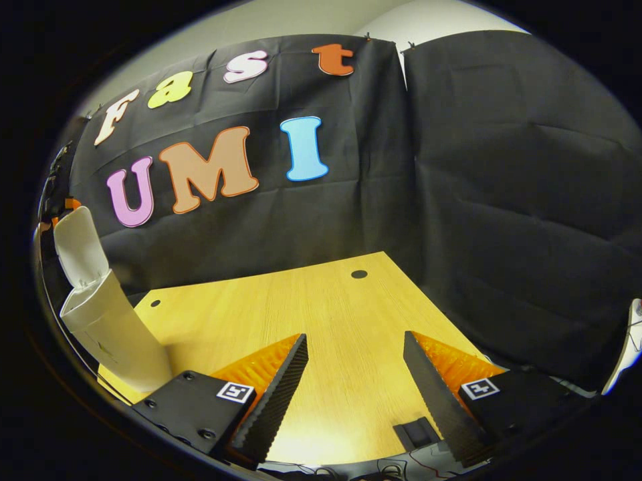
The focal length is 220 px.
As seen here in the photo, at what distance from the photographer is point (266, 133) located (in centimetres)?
75.4

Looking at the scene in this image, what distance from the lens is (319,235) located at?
91.4 cm

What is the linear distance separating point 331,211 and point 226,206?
424mm

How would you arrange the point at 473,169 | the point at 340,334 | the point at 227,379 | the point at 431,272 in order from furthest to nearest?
the point at 431,272 → the point at 473,169 → the point at 340,334 → the point at 227,379

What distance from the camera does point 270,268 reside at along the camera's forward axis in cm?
89.9

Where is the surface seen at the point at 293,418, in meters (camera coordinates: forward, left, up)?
(0.251, 0.061, -0.338)

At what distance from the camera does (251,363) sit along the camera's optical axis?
102 millimetres

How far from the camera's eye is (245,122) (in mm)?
719

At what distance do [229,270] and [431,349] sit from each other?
2.893ft

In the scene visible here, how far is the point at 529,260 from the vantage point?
510 mm

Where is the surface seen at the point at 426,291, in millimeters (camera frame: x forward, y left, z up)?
(1077, -579, -310)

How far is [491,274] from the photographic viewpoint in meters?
0.689

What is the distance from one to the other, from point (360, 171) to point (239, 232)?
22.41 inches

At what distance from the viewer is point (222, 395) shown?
61mm

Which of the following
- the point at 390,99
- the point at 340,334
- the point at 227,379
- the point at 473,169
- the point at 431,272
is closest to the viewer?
the point at 227,379

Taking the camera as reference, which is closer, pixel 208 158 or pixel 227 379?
pixel 227 379

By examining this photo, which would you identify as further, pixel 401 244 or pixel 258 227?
pixel 401 244

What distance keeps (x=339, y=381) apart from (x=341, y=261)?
1.988 feet

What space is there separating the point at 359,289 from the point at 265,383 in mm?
607

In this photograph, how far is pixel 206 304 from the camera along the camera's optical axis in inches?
25.68

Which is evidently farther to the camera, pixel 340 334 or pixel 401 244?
pixel 401 244

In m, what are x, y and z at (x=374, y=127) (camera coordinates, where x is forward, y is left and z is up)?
(0.845, -0.217, 0.582)

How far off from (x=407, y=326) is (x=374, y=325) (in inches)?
3.20
